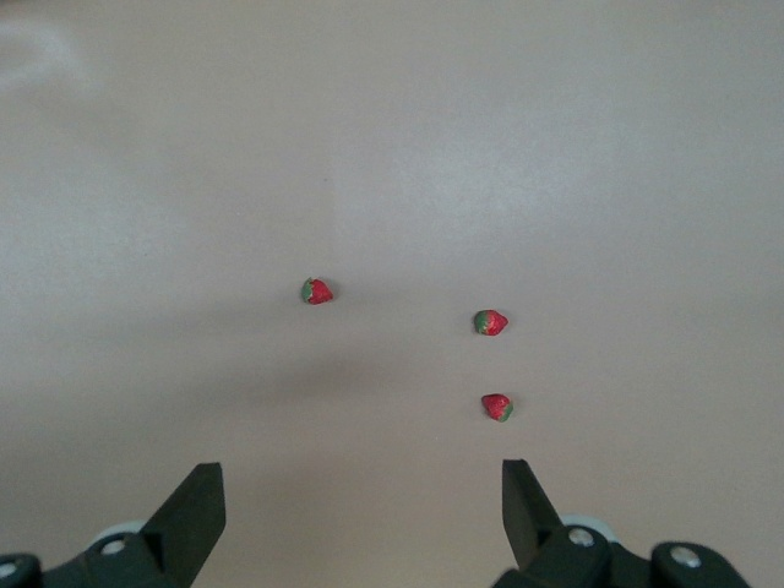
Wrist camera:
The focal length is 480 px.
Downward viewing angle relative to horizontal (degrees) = 81
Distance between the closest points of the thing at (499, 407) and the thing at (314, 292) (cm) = 23.2
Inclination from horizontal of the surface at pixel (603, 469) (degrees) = 0
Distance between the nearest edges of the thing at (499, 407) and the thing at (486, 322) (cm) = 8.2
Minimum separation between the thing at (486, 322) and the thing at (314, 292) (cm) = 17.9
